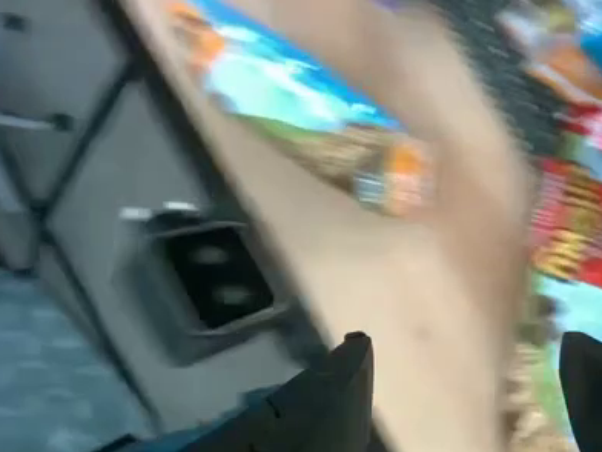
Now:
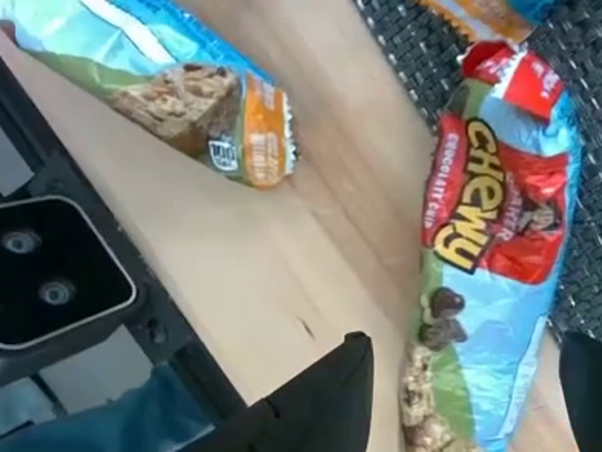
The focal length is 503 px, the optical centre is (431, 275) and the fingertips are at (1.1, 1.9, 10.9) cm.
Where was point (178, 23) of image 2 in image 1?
[345, 93]
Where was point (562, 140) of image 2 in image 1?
out of view
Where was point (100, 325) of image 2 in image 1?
[254, 323]
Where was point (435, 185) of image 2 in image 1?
[540, 214]
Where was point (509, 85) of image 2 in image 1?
[600, 135]
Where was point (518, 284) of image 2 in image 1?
out of view
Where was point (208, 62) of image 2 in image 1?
[364, 121]
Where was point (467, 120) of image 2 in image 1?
[566, 163]
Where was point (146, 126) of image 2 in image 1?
[311, 168]
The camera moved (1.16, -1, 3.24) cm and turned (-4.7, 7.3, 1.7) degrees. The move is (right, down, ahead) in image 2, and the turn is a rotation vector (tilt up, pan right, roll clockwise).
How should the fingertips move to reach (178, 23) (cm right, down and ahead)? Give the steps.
In image 1: (345, 93)
Lens distortion: small
Corrected for the turn = (345, 93) rotated by (4.7, -7.3, -1.7) degrees = (266, 42)
Shift in x = 266 − 178 = 88 px
Pixels from centre = 266 − 431 = -165 px
Depth = (focal length × move right − pixels from centre × move ahead) ÷ shift = (503 × 1.16 − (-165) × 3.24) ÷ 88 = (583.48 − (-534.6)) ÷ 88 = 1118.08 ÷ 88 = 12.7 cm
Right of the camera = (x − centre x) × depth ÷ focal length = (178 − 431) × 12.7 ÷ 503 = -6.4 cm
Down from the camera = (y − centre y) × depth ÷ focal length = (23 − 275) × 12.7 ÷ 503 = -6.4 cm
From the fingertips = (right, down, depth) − fingertips = (-6.4, -6.4, 12.7) − (1.1, 1.9, 10.9) = (-7.5, -8.3, 1.8) cm
Is that point where the fingertips would close? no
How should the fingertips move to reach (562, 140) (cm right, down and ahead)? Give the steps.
In image 1: out of view, so can't triangulate
Depth by eye ≈ 9.8 cm
Right of the camera = (x − centre x) × depth ÷ focal length = (562 − 431) × 9.8 ÷ 503 = 2.6 cm
Down from the camera = (y − centre y) × depth ÷ focal length = (140 − 275) × 9.8 ÷ 503 = -2.6 cm
From the fingertips = (right, down, depth) − fingertips = (2.6, -2.6, 9.8) − (1.1, 1.9, 10.9) = (1.5, -4.5, -1.1) cm
Is that point where the fingertips would close? no
